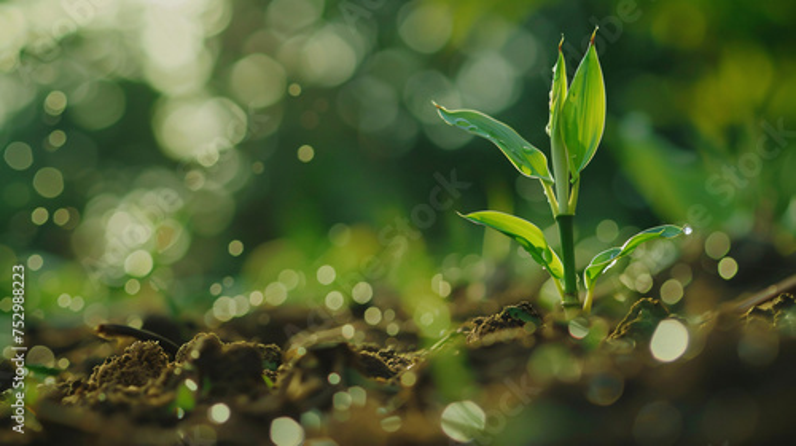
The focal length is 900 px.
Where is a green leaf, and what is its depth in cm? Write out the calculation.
Pixel: (585, 112)
Edges: (577, 179), (594, 31)
Size in pixels = sqrt((594 - 577)^2 + (179 - 31)^2) = 149 px
Real size: about 5.2 cm
Depth = focal length * real size / size in pixels = 900 * 5.2 / 149 = 31.4 cm
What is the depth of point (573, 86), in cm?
30.6
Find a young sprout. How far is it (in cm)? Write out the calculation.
Pixel: (565, 172)
Edges: (562, 39), (575, 312)
Size in pixels = sqrt((575 - 562)^2 + (312 - 39)^2) = 273 px
Real size: about 9.6 cm
Depth = focal length * real size / size in pixels = 900 * 9.6 / 273 = 31.6 cm
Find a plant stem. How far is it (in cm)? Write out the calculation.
Pixel: (567, 260)
Edges: (564, 214), (570, 308)
Size in pixels = sqrt((570 - 564)^2 + (308 - 214)^2) = 94 px
Real size: about 3.3 cm
Depth = focal length * real size / size in pixels = 900 * 3.3 / 94 = 31.6 cm
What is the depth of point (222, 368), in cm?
26.1
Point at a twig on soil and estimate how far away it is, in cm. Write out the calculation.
Pixel: (137, 335)
Edges: (97, 327), (179, 348)
Size in pixels = sqrt((179 - 97)^2 + (348 - 327)^2) = 85 px
Real size: about 3.2 cm
Depth = focal length * real size / size in pixels = 900 * 3.2 / 85 = 33.9 cm
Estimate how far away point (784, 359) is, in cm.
21.7
